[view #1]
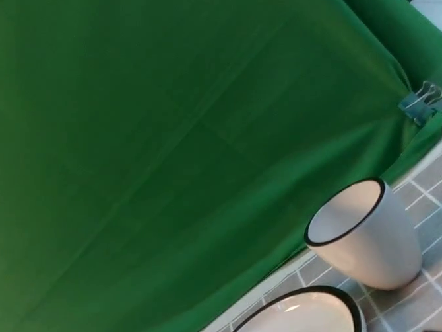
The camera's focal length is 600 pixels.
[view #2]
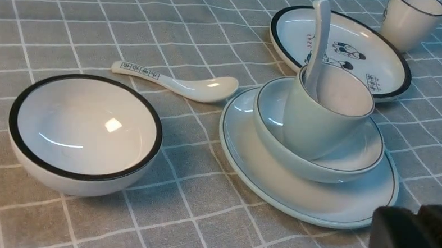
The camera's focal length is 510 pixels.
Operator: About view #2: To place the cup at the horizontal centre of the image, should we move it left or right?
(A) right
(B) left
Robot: (B) left
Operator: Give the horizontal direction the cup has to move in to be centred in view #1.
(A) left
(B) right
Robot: (A) left
